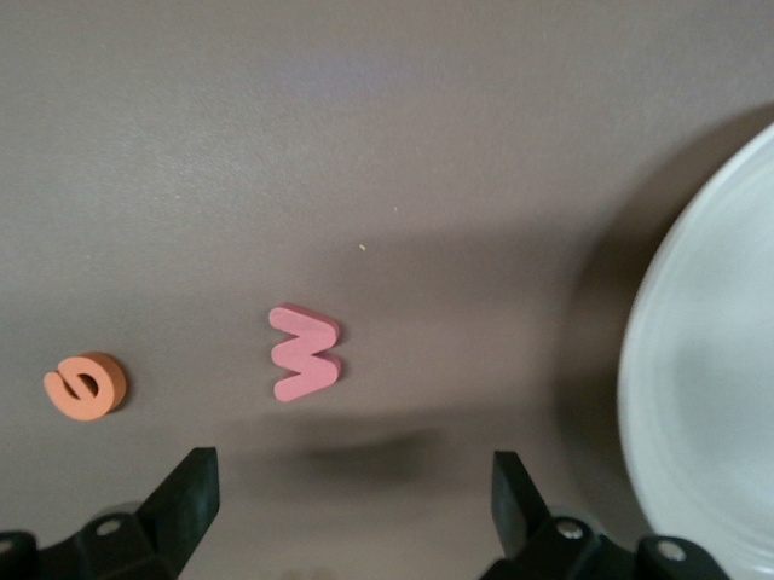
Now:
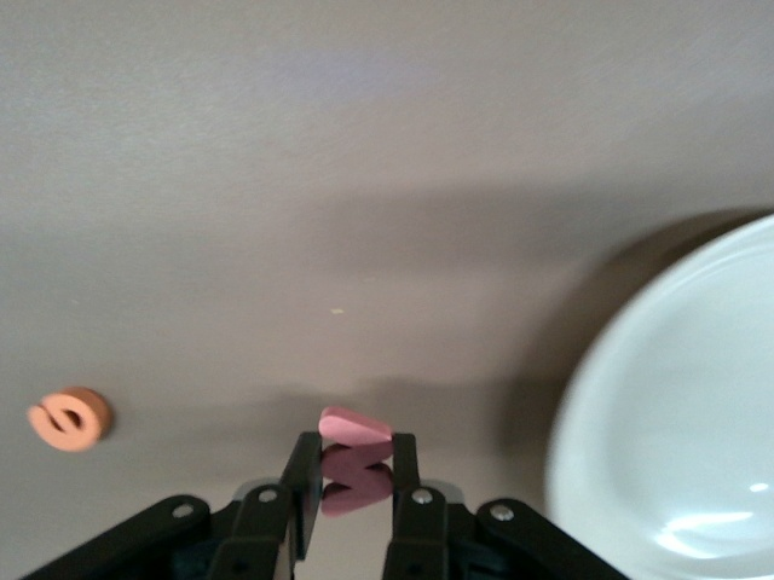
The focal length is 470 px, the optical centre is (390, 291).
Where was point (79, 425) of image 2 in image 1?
[95, 392]
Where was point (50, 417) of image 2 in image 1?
[65, 383]
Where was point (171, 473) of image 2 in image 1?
[191, 446]
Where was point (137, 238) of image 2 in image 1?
[154, 187]
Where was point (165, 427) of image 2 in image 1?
[184, 394]
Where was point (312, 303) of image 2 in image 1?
[336, 248]
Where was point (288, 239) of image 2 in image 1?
[308, 179]
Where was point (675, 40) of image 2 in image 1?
out of view
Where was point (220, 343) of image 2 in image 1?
[240, 297]
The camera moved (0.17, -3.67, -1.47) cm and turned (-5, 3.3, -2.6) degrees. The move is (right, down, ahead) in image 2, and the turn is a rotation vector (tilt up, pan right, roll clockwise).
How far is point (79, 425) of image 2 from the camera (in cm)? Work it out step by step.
Same point in image 1: (95, 392)
Lens distortion: small
With the camera's turn undone = (95, 392) rotated by (5, -3.3, 2.6) degrees = (57, 339)
Disparity in y = 339 - 425 = -86 px
Pixels from centre = 339 - 291 = 48 px
Depth = (focal length · move down - pixels from centre · move ahead) / disparity = (470 · (-3.67) - 48 · (-1.47)) / (-86) = (-1724.9 - (-70.56)) / (-86) = -1654.34 / (-86) = 19.2 cm
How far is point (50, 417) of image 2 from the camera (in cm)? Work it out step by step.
Same point in image 1: (65, 383)
Lens distortion: small
With the camera's turn undone = (65, 383) rotated by (5, -3.3, 2.6) degrees = (25, 328)
Disparity in y = 328 - 417 = -89 px
Pixels from centre = 328 - 291 = 37 px
Depth = (focal length · move down - pixels from centre · move ahead) / disparity = (470 · (-3.67) - 37 · (-1.47)) / (-89) = (-1724.9 - (-54.39)) / (-89) = -1670.51 / (-89) = 18.8 cm
